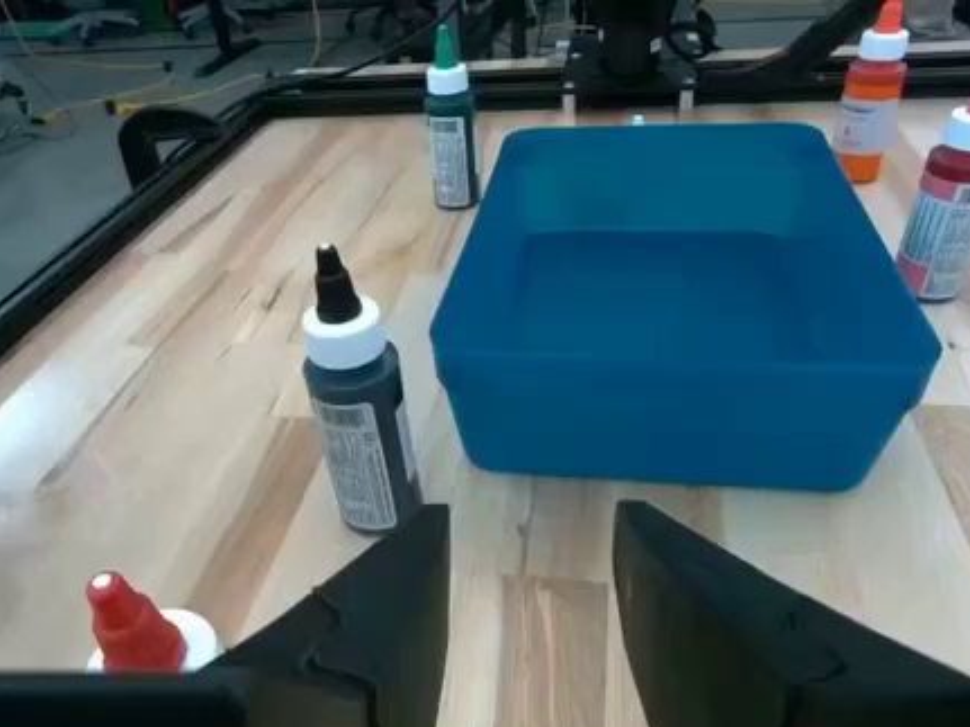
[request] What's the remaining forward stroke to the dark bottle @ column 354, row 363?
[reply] 14.5 cm
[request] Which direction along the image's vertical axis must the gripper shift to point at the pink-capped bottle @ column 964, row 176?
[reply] up
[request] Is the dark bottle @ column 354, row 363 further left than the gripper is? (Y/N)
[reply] Y
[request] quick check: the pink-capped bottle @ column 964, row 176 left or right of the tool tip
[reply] right
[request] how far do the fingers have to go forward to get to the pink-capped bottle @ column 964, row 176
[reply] 27.4 cm
